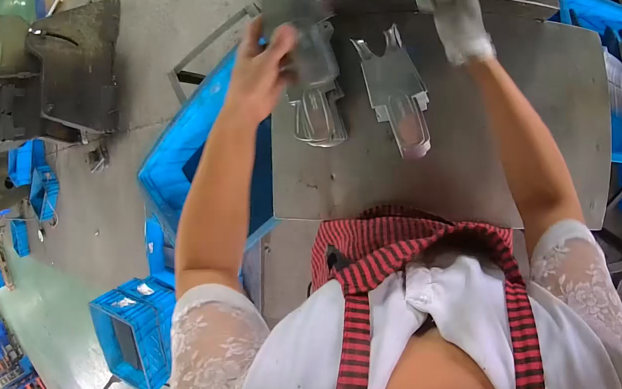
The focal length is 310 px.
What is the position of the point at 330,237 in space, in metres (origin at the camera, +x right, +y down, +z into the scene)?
(0.031, 0.067, 0.483)

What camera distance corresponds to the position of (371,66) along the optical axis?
1.305 ft

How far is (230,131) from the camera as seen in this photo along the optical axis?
0.997ft

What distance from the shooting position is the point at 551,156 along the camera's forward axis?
0.821 feet

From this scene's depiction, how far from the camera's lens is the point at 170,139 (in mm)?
620

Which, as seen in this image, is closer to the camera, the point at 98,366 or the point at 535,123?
the point at 535,123

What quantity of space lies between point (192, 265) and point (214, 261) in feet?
0.09

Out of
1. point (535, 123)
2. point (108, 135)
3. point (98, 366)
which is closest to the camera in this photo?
point (535, 123)

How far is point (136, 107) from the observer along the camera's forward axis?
1.51 metres

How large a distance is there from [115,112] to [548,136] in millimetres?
1959

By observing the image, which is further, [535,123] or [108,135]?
[108,135]

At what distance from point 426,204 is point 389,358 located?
0.32 m

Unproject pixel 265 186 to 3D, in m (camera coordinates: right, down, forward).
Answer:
(-0.081, -0.014, 0.541)

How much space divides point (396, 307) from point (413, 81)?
303mm

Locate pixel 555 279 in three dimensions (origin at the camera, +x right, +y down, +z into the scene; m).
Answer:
(0.210, 0.071, 0.192)

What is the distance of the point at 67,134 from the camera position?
4.604ft

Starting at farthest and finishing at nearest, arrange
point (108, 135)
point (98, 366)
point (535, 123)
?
point (98, 366) → point (108, 135) → point (535, 123)

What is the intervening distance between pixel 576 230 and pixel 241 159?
353 mm

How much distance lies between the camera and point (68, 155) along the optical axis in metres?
1.81

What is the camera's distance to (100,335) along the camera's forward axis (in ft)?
3.48

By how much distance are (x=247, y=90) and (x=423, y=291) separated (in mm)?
256

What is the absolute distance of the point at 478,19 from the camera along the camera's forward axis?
0.27 meters
